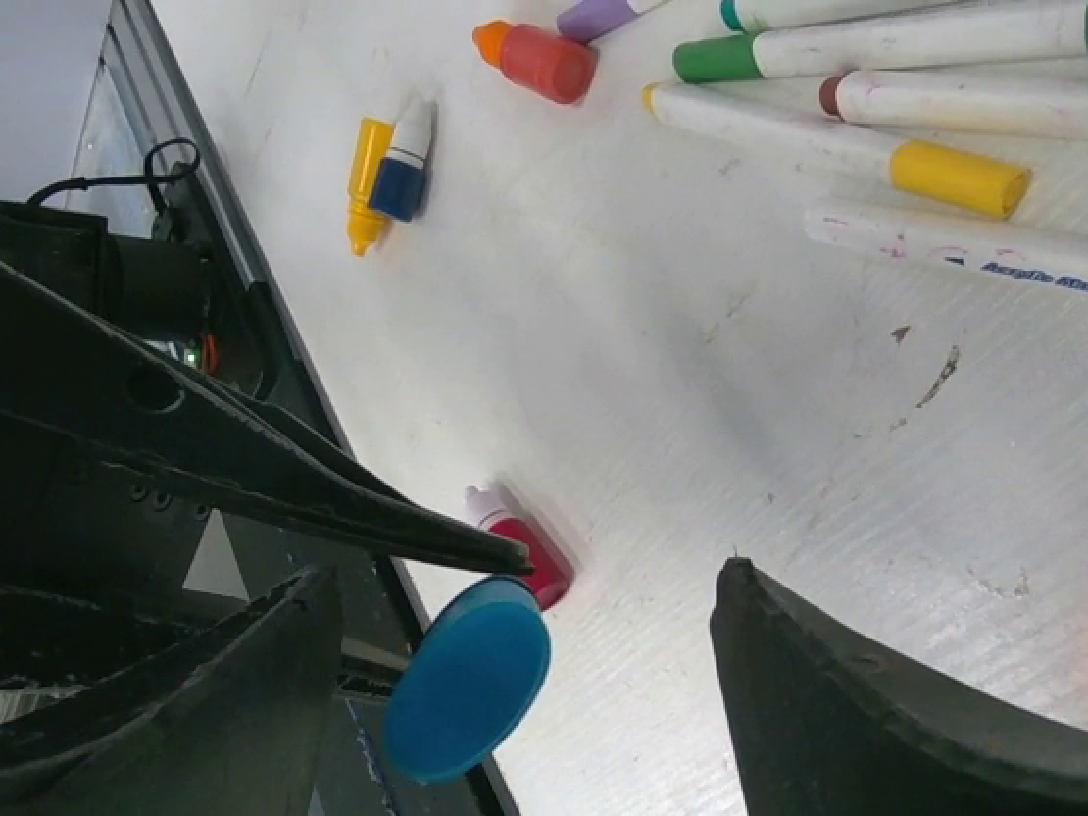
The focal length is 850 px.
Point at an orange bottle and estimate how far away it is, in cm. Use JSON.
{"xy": [542, 59], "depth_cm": 29.5}
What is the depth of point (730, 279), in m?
0.262
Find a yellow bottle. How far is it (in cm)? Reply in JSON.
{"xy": [369, 224], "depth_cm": 38.7}
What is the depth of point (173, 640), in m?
0.147
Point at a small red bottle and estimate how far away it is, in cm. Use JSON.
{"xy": [483, 505], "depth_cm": 33.2}
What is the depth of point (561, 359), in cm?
31.6
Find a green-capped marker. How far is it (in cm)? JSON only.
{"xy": [714, 59], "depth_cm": 25.3}
